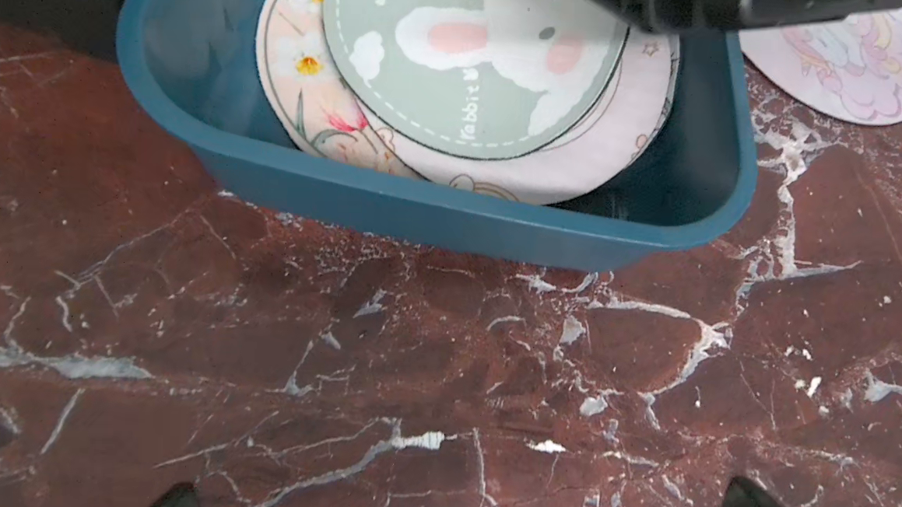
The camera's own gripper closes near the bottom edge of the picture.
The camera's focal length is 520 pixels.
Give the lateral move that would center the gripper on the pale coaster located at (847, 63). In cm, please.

Should be 27.4 cm to the right.

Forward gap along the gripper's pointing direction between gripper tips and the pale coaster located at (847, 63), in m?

The pale coaster located at (847, 63) is 0.309 m ahead.

